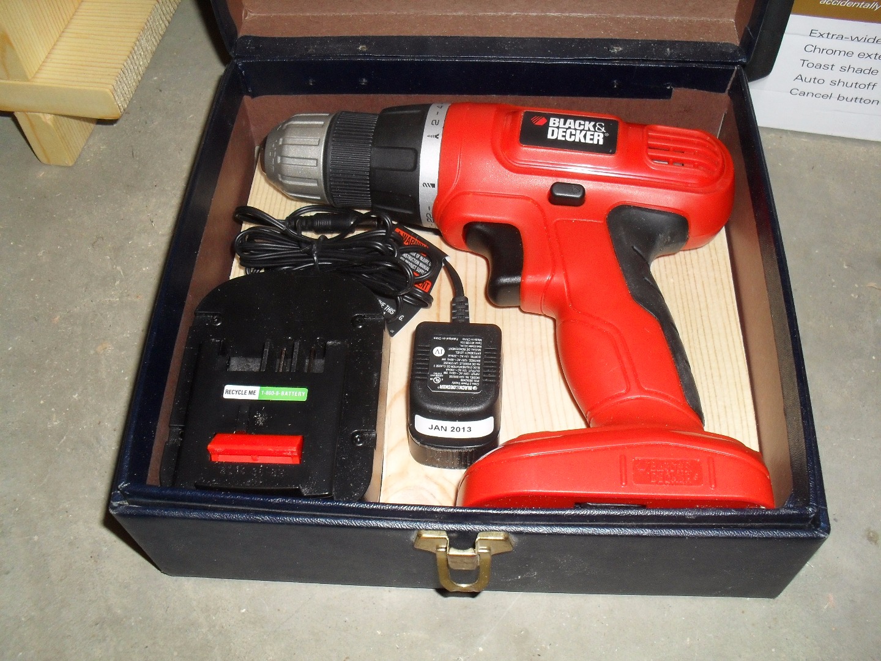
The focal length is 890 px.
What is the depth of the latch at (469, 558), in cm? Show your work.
Opposite edges: (414, 546), (512, 547)
Real span ≈ 3.5 cm
Span in the image = √((512 - 414)² + (547 - 546)²) = 98 px
Distance = focal length · real span / span in the image = 890 · 3.5 / 98 = 31.8 cm
